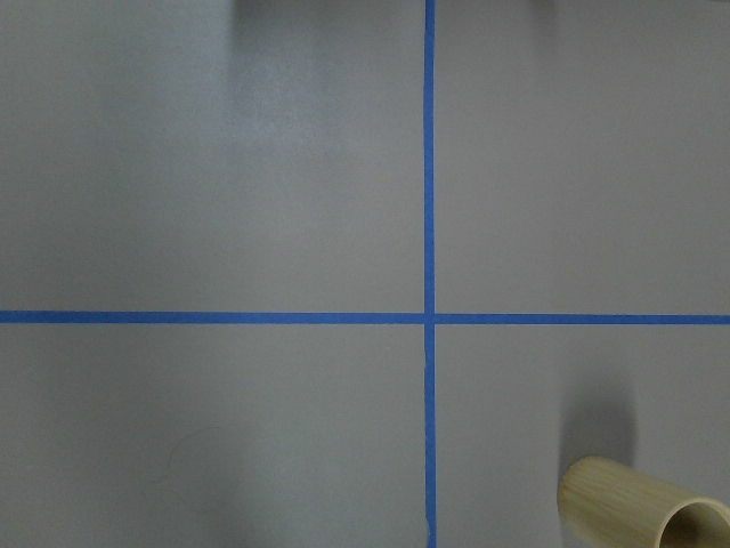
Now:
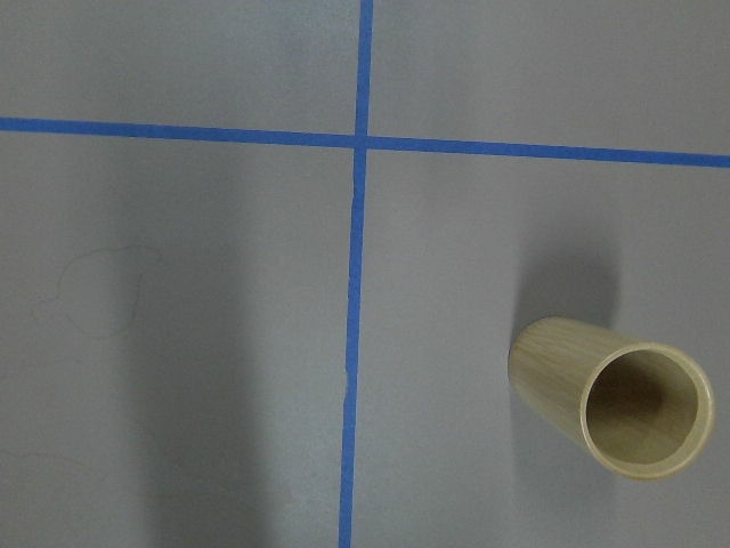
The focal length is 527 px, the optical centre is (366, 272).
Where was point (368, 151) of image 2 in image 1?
[436, 326]
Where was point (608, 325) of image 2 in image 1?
[631, 460]
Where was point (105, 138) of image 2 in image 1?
[213, 327]
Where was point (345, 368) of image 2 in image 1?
[425, 518]
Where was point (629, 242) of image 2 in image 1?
[641, 389]
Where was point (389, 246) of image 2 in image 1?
[457, 406]
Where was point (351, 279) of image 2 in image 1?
[427, 437]
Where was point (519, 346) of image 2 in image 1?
[569, 487]
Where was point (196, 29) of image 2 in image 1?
[292, 230]
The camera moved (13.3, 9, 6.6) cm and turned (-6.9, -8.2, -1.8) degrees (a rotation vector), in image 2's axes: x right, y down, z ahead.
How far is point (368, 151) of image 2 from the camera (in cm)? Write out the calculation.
Match in image 1: (436, 326)
Lens distortion: small
Without the rotation = (436, 326) rotated by (6.9, 8.2, 1.8) degrees = (513, 266)
Disparity in x = 513 - 368 = 145 px
Pixels from centre = 513 - 366 = 147 px
Depth = (focal length × move right - pixels from centre × move ahead) / disparity = (527 × 13.3 - 147 × 6.6) / 145 = (7009.1 - 970.2) / 145 = 6038.9 / 145 = 41.6 cm
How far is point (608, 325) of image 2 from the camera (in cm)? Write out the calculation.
Match in image 1: (631, 460)
Lens distortion: small
Without the rotation = (631, 460) rotated by (6.9, 8.2, 1.8) degrees = (715, 413)
Disparity in x = 715 - 608 = 107 px
Pixels from centre = 715 - 366 = 349 px
Depth = (focal length × move right - pixels from centre × move ahead) / disparity = (527 × 13.3 - 349 × 6.6) / 107 = (7009.1 - 2303.4) / 107 = 4705.7 / 107 = 44.0 cm
